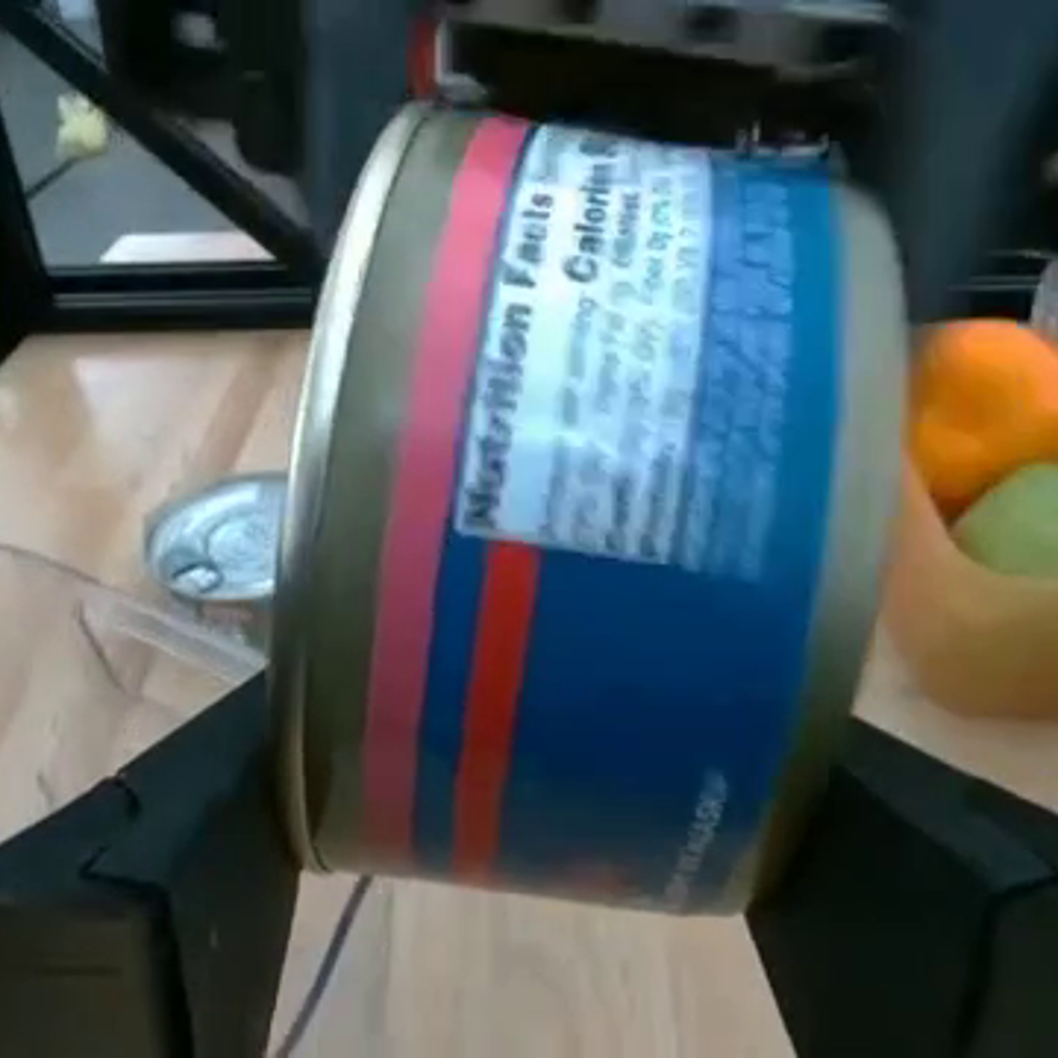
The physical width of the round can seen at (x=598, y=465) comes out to 4.4 cm.
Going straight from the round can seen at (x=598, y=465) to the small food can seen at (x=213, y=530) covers 32.6 cm.
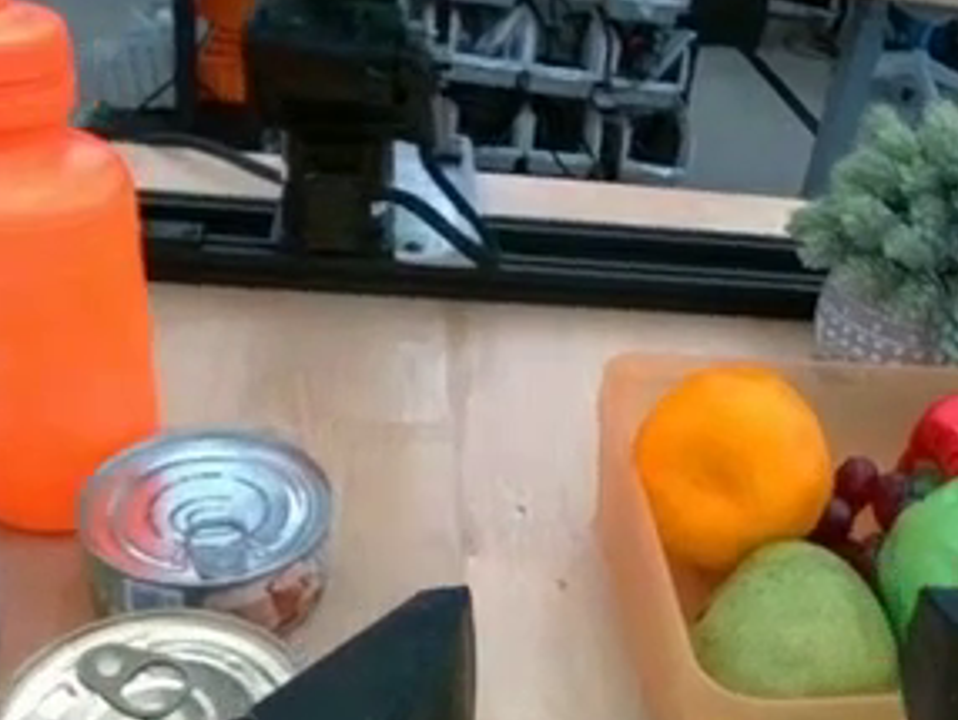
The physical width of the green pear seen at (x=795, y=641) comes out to 5.5 cm.
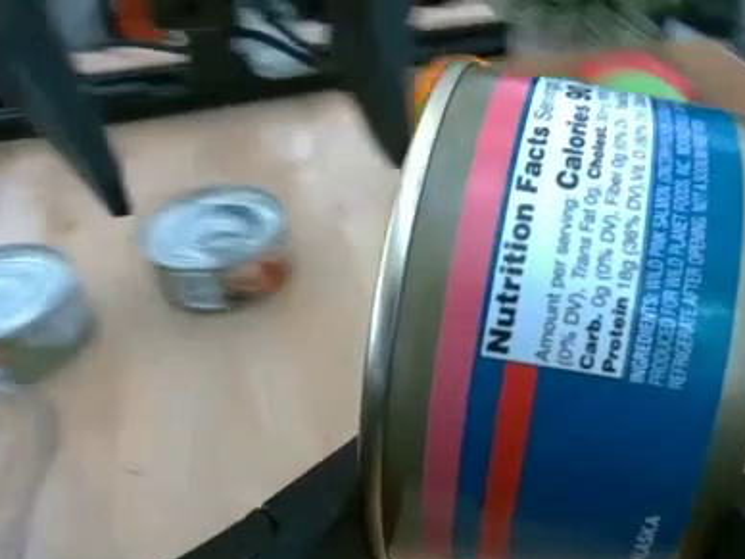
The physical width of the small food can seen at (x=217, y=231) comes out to 7.5 cm.
